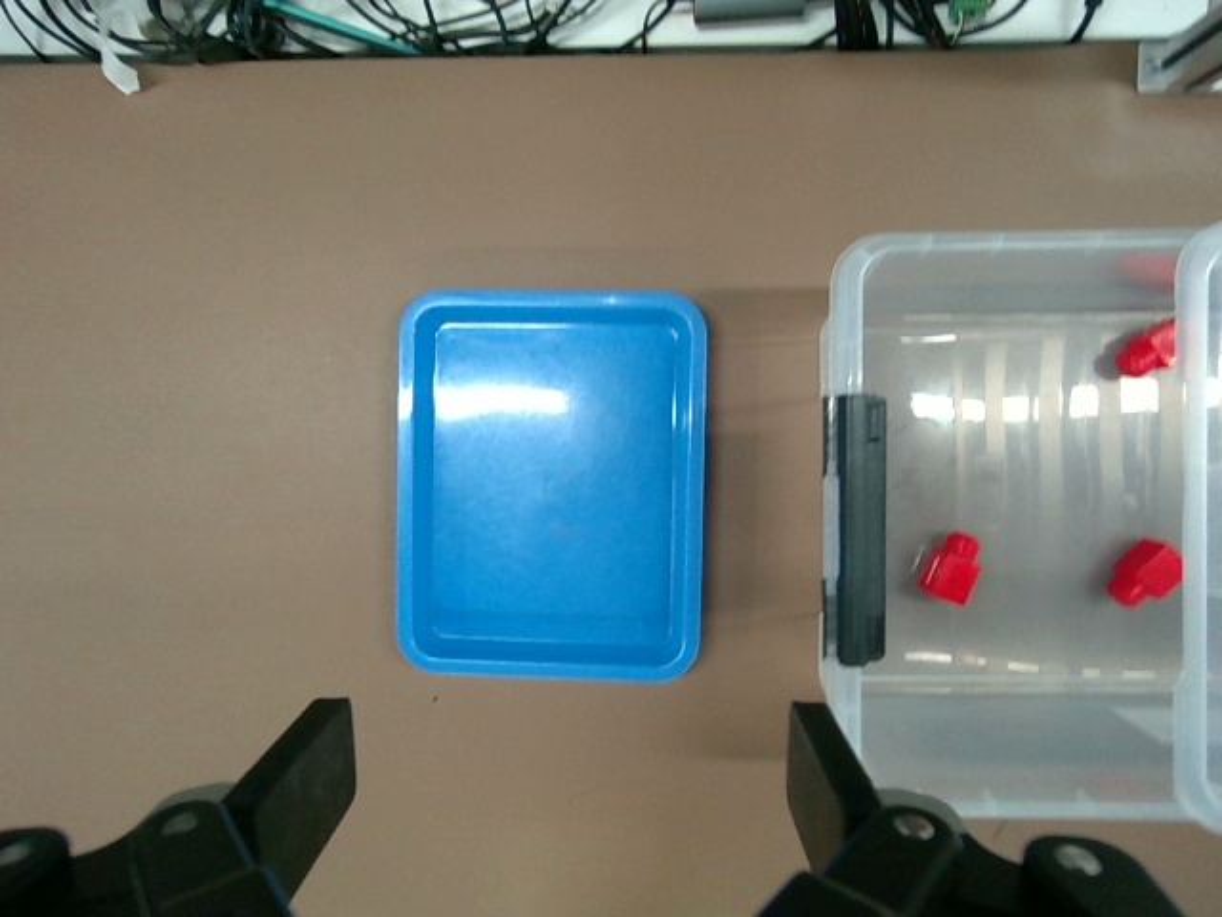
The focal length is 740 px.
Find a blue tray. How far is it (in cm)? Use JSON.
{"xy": [554, 405], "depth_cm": 65.6}
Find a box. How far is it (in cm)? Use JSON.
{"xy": [1041, 698], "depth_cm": 63.9}
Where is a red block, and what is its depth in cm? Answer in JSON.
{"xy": [951, 572], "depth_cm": 60.9}
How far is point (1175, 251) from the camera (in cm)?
47.0
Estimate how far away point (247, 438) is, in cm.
67.0
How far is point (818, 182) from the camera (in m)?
0.638
